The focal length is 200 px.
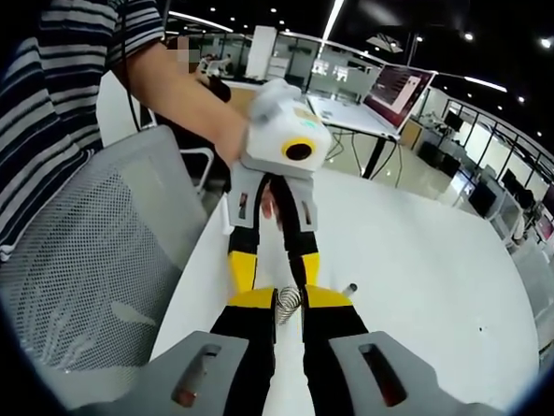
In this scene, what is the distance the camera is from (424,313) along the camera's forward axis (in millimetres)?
235

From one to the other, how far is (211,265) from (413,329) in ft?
1.089

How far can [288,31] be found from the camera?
3.559 m

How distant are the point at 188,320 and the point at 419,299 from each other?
1.211 feet

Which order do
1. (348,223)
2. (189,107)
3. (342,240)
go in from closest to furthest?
(189,107) → (342,240) → (348,223)

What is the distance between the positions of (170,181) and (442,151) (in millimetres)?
5252

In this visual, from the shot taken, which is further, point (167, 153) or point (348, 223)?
point (348, 223)

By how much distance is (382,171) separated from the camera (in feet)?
8.620

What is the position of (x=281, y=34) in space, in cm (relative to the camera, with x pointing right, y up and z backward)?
(7.8, 440.1, -358.0)

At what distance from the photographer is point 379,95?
59.1 centimetres

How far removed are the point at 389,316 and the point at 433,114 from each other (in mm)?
5937

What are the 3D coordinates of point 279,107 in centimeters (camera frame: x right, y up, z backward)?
(0.2, 8.4, -15.1)

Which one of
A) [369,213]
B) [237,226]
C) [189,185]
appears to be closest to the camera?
[237,226]

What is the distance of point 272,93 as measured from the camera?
14.9 cm

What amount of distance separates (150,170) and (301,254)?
212 mm

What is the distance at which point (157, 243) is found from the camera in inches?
9.11

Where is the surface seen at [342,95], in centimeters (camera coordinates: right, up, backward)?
(169.3, 291.9, -436.8)

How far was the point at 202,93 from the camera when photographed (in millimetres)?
205

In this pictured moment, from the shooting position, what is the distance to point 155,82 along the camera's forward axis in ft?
0.594

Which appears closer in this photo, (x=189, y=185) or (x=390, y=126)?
(x=189, y=185)

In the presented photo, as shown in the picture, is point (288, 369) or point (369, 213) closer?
point (288, 369)

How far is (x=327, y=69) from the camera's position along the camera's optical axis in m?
4.058

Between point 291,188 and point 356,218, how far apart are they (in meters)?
0.261
